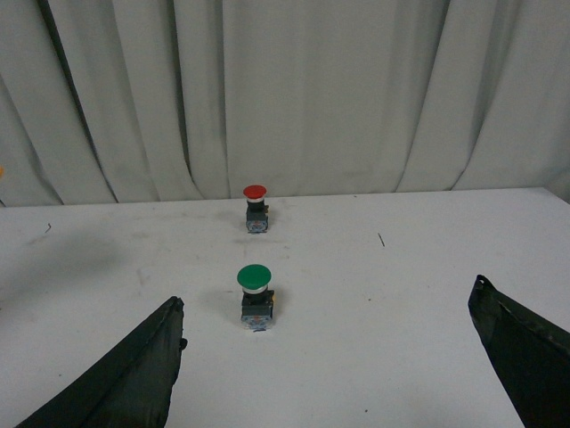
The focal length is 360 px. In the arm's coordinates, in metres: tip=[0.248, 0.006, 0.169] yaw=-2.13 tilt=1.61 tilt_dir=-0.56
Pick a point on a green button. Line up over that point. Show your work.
Green button: pixel (254, 276)
Going straight down, the gripper lands: below the picture
Offset right in the picture: about -0.049 m
Offset up in the picture: about 0.240 m
Picture right, in the arm's axes = (cos(yaw), sin(yaw)) = (cos(-2.13), sin(-2.13)) = (-0.531, -0.848)
Picture up, in the arm's axes = (-sin(yaw), cos(yaw)) = (0.848, -0.531)
Move = offset right * picture right + offset up * picture up = -0.049 * (-0.531, -0.848) + 0.240 * (0.848, -0.531) = (0.230, -0.086) m
Target = tip + move = (0.248, 0.006) + (0.230, -0.086) = (0.478, -0.080) m
Length of the move = sqrt(0.230^2 + (-0.086)^2) = 0.246 m
Lined up before moving (within 0.02 m)? 0.246 >= 0.02, so no
